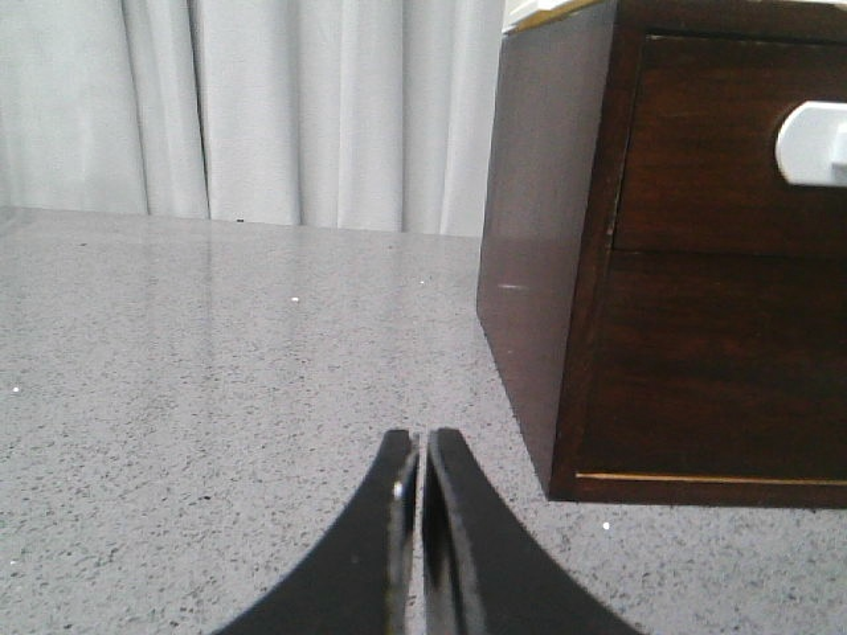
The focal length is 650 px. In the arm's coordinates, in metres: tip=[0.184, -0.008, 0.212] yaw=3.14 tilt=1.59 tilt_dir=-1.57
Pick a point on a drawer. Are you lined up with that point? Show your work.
Drawer: pixel (704, 188)
Where the gripper would land if lowered straight down: below the image
Error right in the image ~ 0.110 m
Error up in the image ~ 0.154 m
Image right, in the arm's axes = (cos(yaw), sin(yaw)) = (cos(3.14), sin(3.14)) = (-1.000, 0.002)
Image up, in the arm's axes = (-sin(yaw), cos(yaw)) = (-0.002, -1.000)
Move = error right * image right + error up * image up = 0.110 * (-1.000, 0.002) + 0.154 * (-0.002, -1.000) = (-0.110, -0.154) m
Target = tip + move = (0.184, -0.008) + (-0.110, -0.154) = (0.074, -0.162) m
Distance to move = sqrt((-0.110)**2 + (-0.154)**2) = 0.189 m
Lined up (within 0.02 m)? 0.189 >= 0.02, so no
